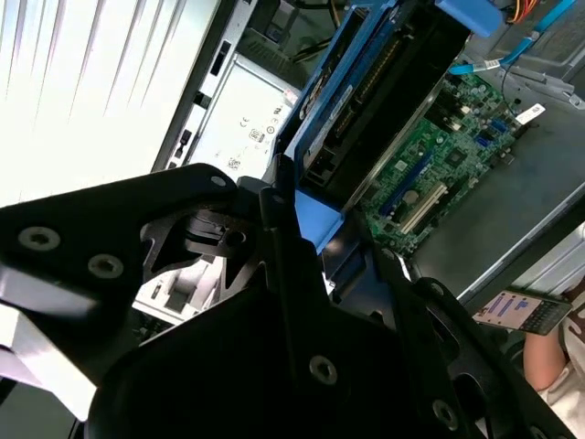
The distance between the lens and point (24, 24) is 41.6 centimeters.
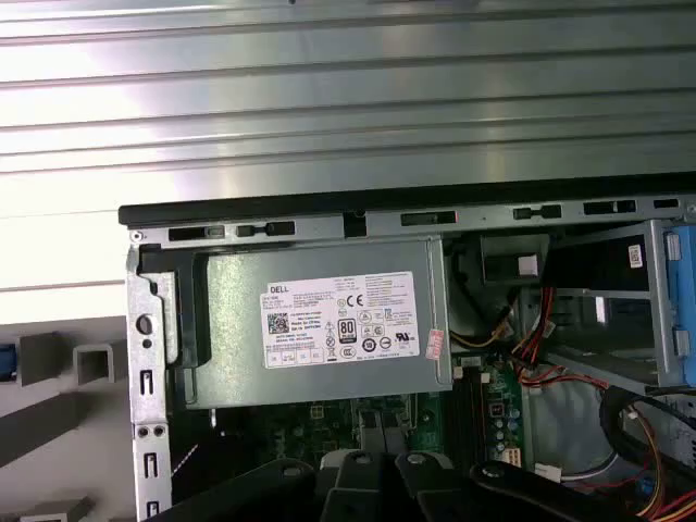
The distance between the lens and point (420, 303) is 21.7 centimeters.
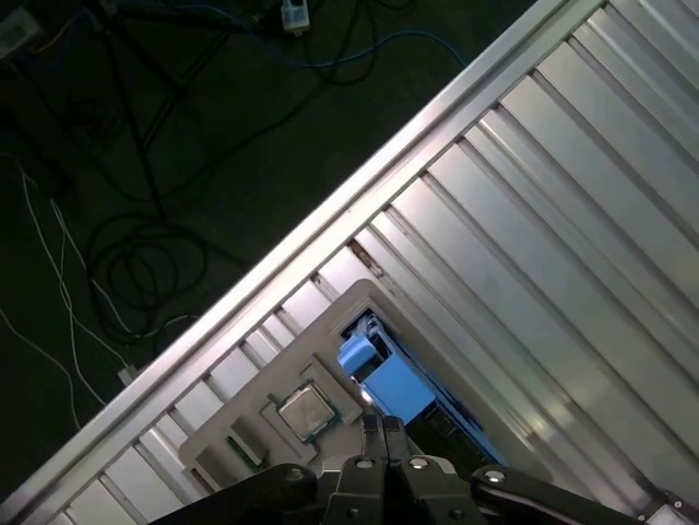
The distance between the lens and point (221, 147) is 120.7 centimeters.
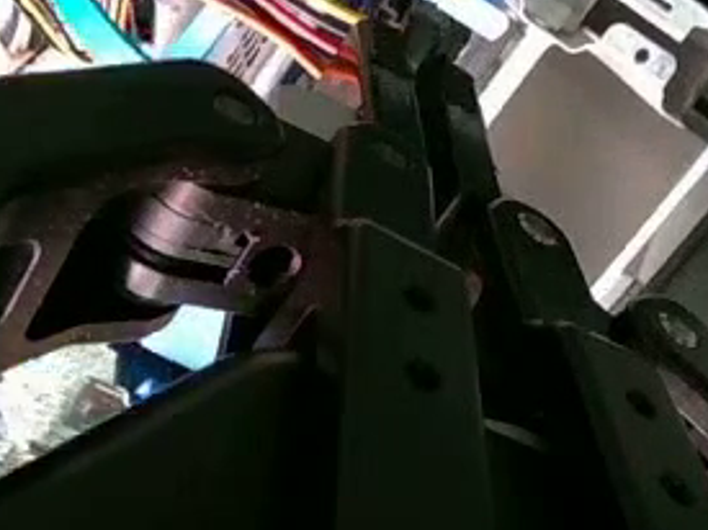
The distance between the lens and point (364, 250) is 9.5 centimeters.
